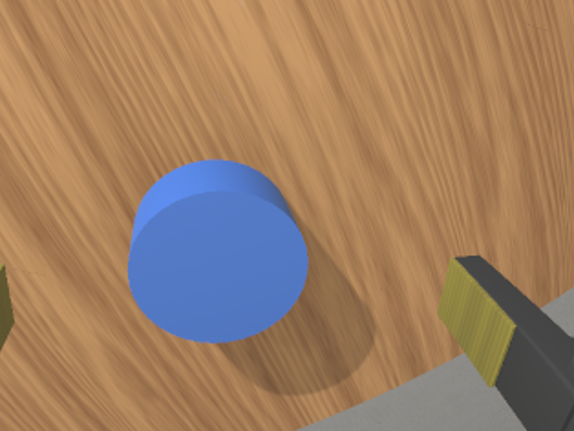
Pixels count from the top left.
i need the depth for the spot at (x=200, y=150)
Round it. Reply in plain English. From the lens, the spot at (x=200, y=150) is about 6 inches away.
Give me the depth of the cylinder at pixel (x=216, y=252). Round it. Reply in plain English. The depth of the cylinder at pixel (x=216, y=252) is 6 inches.
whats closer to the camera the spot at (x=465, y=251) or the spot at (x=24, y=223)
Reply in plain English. From the camera's viewpoint, the closer of the spot at (x=465, y=251) and the spot at (x=24, y=223) is the spot at (x=24, y=223).
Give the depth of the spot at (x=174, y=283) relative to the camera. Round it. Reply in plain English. The distance from the camera to the spot at (x=174, y=283) is 6 inches.
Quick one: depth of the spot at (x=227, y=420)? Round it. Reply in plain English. From the lens, the spot at (x=227, y=420) is about 9 inches away.
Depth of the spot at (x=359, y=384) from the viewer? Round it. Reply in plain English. The spot at (x=359, y=384) has a depth from the camera of 9 inches.
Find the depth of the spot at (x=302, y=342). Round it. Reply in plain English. The spot at (x=302, y=342) sits 8 inches from the camera.
